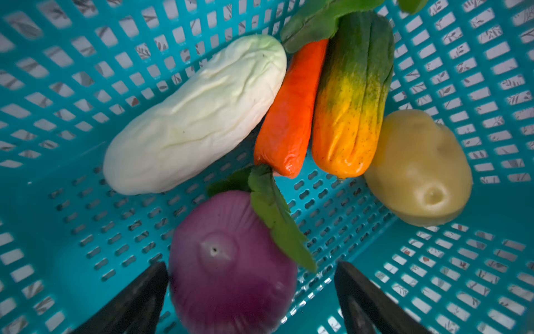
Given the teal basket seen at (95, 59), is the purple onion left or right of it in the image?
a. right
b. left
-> a
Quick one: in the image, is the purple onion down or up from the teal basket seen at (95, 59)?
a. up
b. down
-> b
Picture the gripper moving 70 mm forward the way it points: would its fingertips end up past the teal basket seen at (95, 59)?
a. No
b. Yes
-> b
